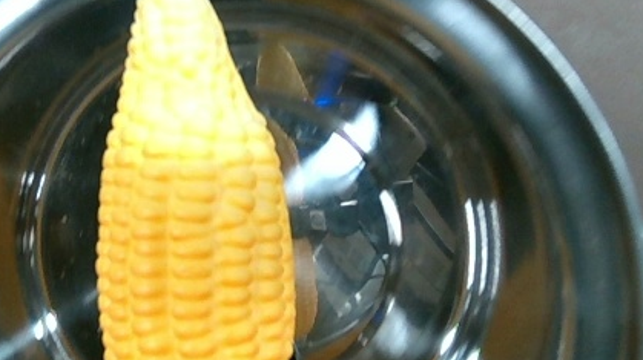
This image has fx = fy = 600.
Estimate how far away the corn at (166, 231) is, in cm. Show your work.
Actual span ≈ 3.9 cm
Endpoints: (98, 231), (290, 231)
Span in pixels = 290 - 98 = 192 px
Depth = focal length · actual span / span in pixels = 600 · 3.9 / 192 = 12.2 cm
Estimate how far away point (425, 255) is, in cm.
21.5
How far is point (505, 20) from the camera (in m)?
0.16
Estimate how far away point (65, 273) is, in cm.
22.2
